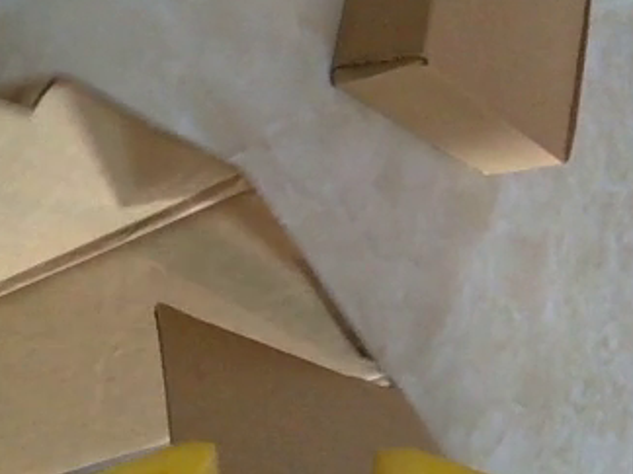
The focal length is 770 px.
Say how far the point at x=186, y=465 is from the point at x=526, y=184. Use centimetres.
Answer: 45 centimetres
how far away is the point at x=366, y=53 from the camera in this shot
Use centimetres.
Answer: 34 centimetres
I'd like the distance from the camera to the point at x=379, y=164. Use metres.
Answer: 0.38 metres
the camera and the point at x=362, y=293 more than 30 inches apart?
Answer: no
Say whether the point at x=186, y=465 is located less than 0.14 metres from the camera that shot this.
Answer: yes
